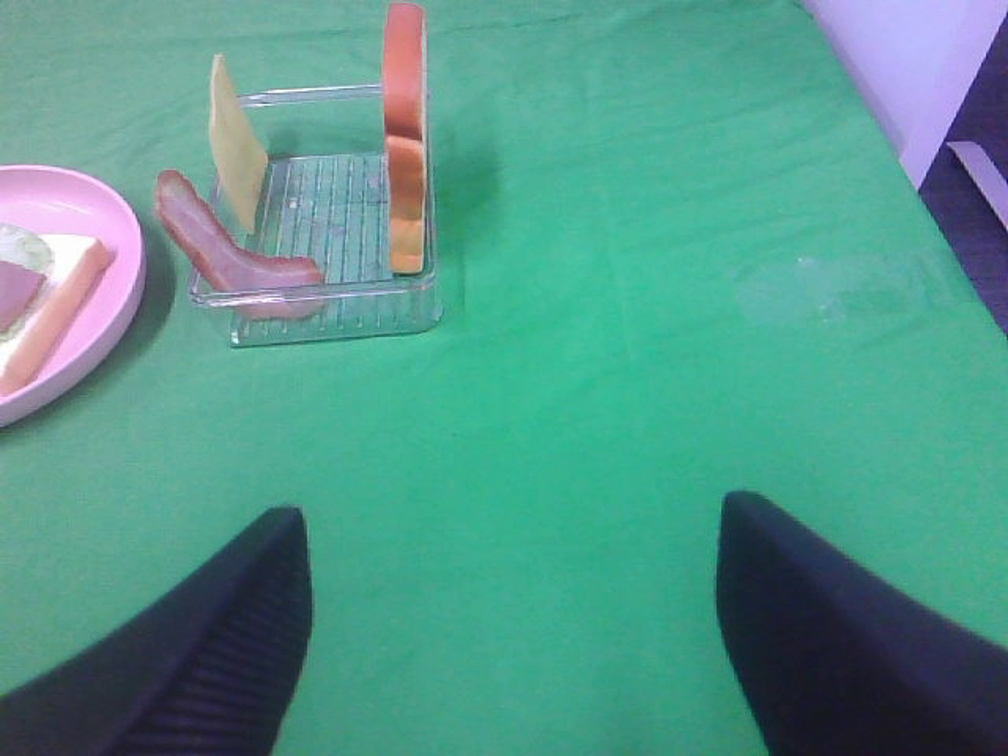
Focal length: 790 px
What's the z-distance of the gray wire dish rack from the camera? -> 529mm.
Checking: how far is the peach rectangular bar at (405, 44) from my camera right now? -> 410mm.
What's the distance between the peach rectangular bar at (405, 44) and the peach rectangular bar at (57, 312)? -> 252mm.
